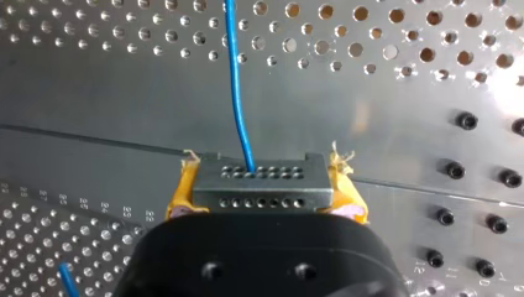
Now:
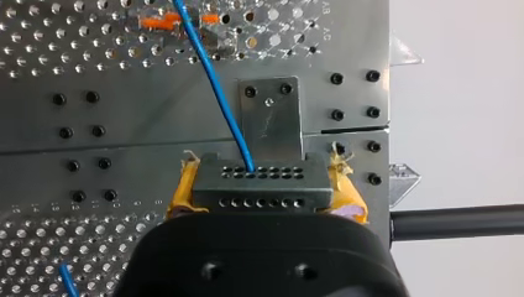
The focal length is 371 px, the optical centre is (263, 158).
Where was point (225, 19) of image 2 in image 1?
out of view
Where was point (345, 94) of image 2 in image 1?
out of view
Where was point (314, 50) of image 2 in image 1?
out of view
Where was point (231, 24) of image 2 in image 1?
out of view
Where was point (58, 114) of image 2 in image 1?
[450, 140]
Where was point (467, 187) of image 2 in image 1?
out of view
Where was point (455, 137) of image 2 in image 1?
out of view
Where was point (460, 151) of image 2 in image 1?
out of view
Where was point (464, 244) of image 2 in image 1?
out of view
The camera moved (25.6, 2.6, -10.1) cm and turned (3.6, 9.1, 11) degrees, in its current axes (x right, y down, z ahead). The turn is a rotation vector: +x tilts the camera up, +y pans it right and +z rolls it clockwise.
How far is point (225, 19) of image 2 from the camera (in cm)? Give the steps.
In image 1: out of view, so can't triangulate
Estimated depth ~ 31.8 cm
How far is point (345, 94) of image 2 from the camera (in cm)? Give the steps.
In image 1: out of view, so can't triangulate
Estimated depth ~ 33.4 cm
